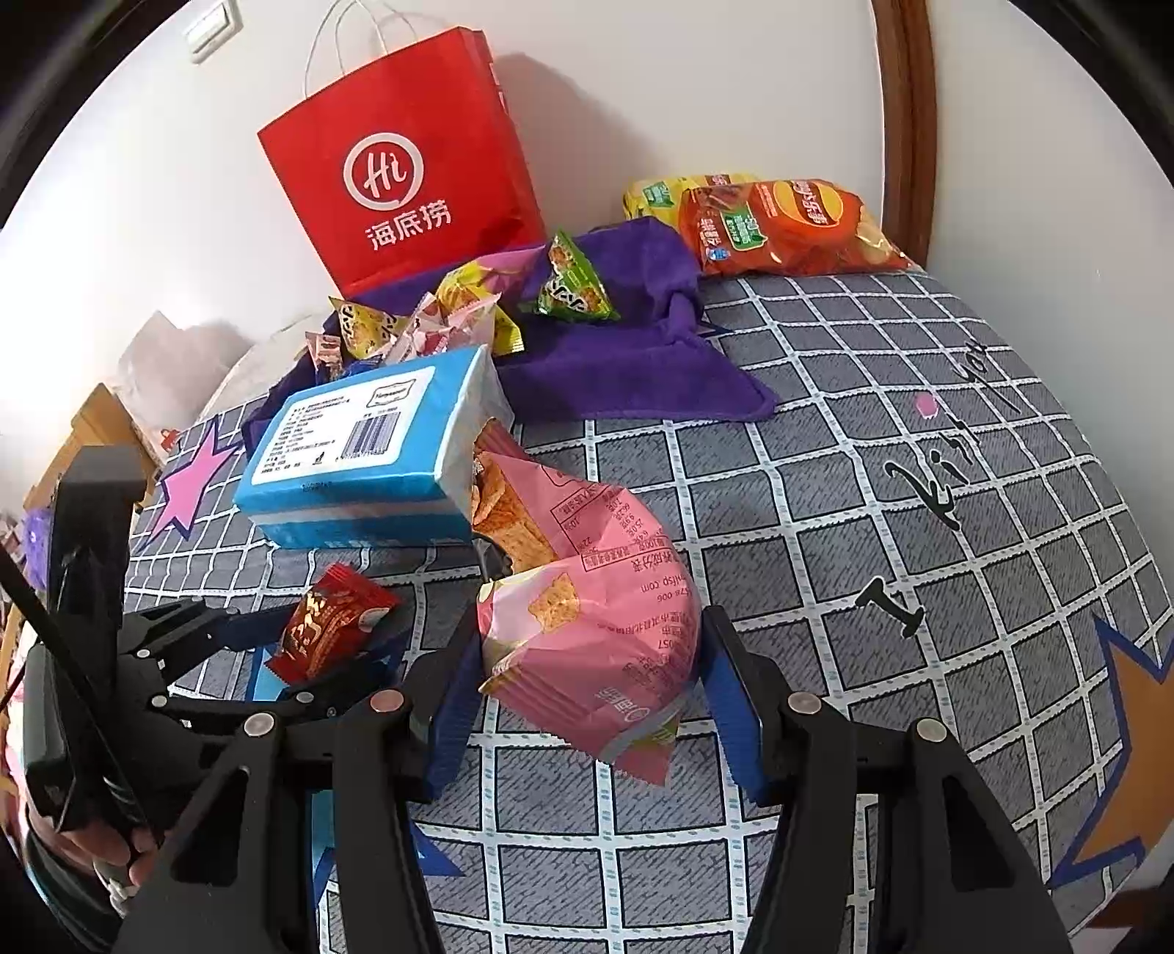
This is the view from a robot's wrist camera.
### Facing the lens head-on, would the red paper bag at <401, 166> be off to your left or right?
right

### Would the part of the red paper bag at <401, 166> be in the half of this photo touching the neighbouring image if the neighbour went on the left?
yes

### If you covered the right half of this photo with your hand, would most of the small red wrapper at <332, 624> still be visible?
yes

